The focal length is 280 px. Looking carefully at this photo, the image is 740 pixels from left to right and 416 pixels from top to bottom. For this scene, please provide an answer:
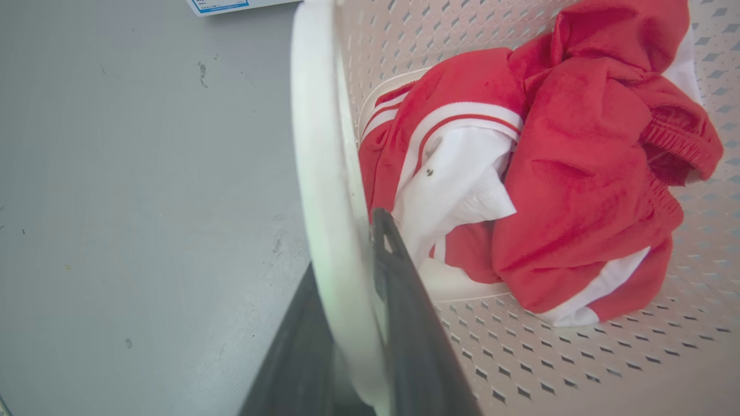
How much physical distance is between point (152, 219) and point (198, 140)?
95mm

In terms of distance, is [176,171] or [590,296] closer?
[590,296]

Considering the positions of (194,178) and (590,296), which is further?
(194,178)

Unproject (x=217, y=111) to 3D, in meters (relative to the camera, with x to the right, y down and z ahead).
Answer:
(-0.161, -0.093, 0.299)

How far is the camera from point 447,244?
236 millimetres

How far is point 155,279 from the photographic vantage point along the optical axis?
28.3cm

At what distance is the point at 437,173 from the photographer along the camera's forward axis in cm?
18.7

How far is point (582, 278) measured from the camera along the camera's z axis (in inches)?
7.55

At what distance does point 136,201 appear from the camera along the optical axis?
291 millimetres

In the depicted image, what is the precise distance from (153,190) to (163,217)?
3.0cm

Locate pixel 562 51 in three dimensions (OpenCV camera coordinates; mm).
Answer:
(141, -108, 203)

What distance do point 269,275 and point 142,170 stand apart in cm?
17.5

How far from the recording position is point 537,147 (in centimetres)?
18.2

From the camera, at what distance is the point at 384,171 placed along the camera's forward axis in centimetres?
22.2

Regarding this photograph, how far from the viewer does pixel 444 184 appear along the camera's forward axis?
0.616 feet

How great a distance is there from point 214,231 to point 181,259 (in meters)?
0.043

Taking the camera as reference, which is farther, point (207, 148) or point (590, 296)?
point (207, 148)

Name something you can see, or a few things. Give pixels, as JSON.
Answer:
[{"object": "laundry basket", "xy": [578, 358]}]
